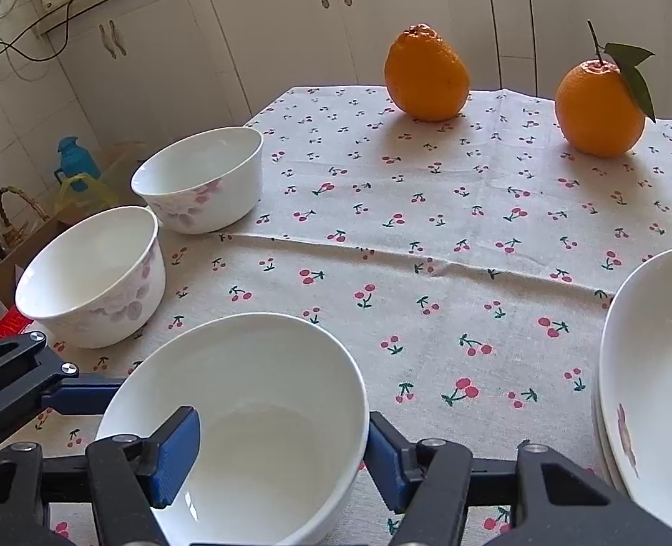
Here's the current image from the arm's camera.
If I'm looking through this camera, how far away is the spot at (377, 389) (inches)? 8.8
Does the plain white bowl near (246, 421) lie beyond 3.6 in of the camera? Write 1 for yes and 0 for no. 1
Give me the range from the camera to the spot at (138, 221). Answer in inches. 11.9
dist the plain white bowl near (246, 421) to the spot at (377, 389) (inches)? 3.1
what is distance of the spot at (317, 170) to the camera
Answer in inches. 15.7
